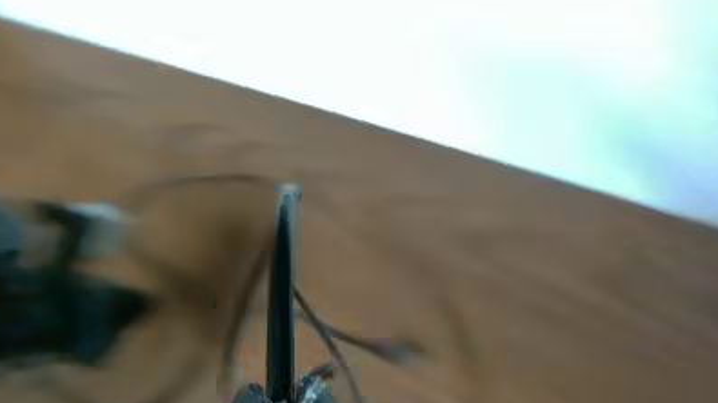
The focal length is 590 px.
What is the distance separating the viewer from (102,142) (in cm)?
78.1

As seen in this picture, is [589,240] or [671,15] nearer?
[671,15]

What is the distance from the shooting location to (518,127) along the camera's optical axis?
0.63 metres

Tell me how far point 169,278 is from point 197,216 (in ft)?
0.28

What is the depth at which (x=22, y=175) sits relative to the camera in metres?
0.77

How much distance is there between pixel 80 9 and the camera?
32.24 inches

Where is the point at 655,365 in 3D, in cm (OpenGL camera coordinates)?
(25.4, -14.4, -55.0)

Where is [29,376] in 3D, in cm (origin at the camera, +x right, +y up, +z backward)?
(-36.7, -19.6, -60.4)

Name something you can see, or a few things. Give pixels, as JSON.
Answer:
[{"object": "dark strand", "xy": [342, 371]}]

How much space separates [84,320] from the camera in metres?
0.43

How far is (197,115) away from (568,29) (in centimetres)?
47.3

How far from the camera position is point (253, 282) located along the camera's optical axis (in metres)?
0.64

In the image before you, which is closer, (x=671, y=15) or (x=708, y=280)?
(x=671, y=15)

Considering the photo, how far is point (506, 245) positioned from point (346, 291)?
0.553 feet

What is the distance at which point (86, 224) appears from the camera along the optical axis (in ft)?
1.47

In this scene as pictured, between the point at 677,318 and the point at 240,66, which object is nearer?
the point at 677,318

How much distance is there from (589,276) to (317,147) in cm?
32.9

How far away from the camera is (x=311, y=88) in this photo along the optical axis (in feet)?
2.38
